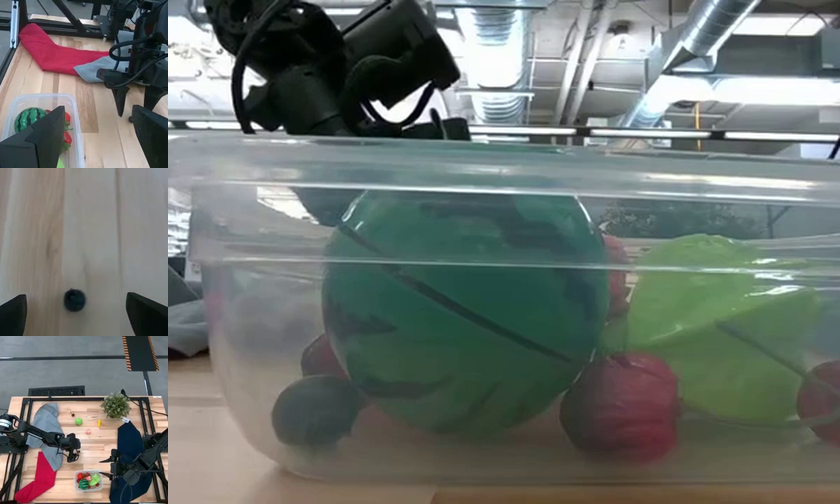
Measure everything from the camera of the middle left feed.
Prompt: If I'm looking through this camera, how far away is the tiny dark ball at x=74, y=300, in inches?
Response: 4.8

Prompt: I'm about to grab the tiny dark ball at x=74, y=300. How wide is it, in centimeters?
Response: 1.5

